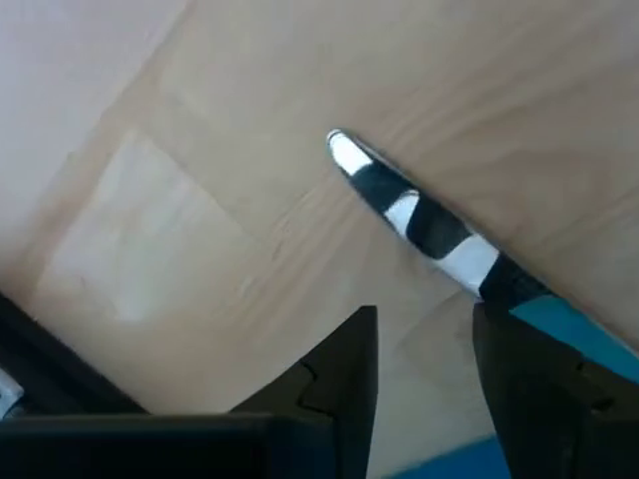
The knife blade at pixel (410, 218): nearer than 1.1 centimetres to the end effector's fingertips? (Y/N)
N
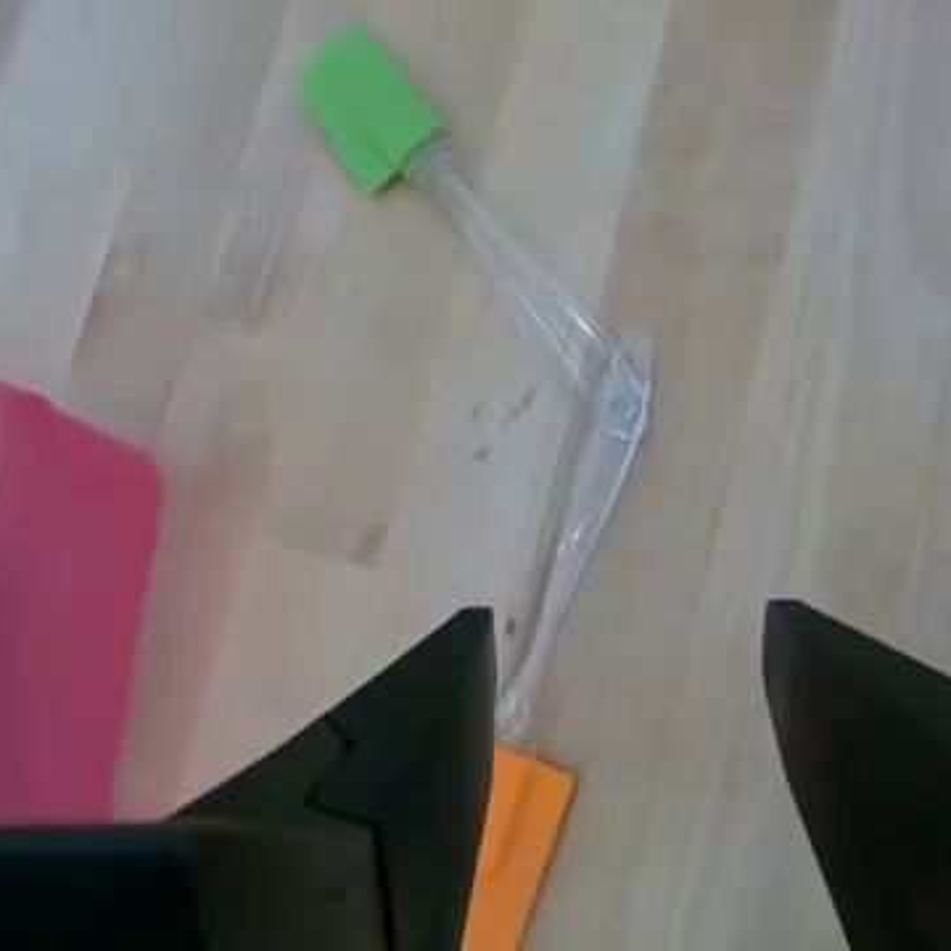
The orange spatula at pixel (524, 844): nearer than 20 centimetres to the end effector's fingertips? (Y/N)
Y
